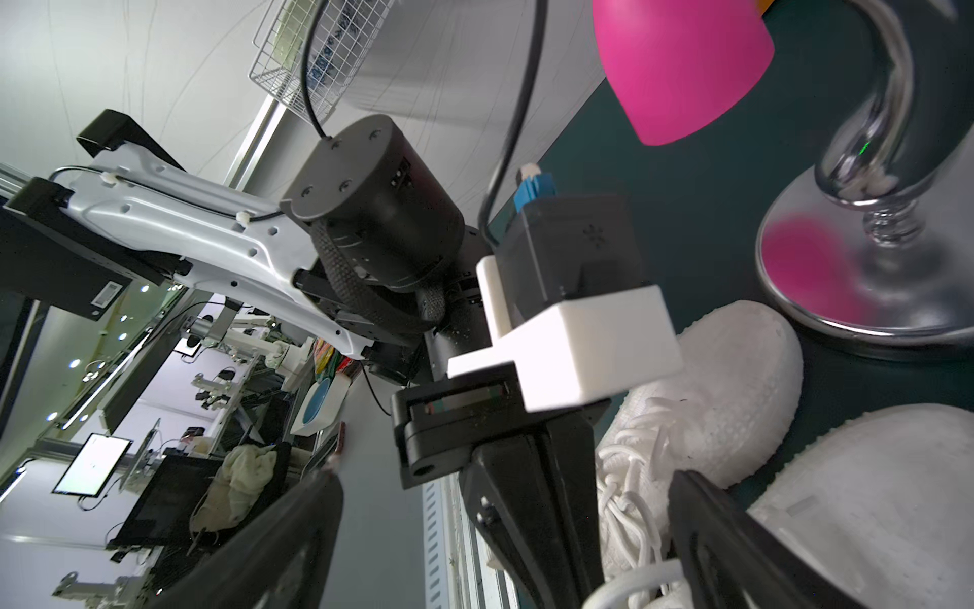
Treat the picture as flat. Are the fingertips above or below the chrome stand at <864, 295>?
below
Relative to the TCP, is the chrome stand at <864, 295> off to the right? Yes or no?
yes
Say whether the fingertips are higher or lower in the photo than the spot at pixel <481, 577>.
higher
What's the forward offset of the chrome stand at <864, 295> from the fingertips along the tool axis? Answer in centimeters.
12.4 centimeters
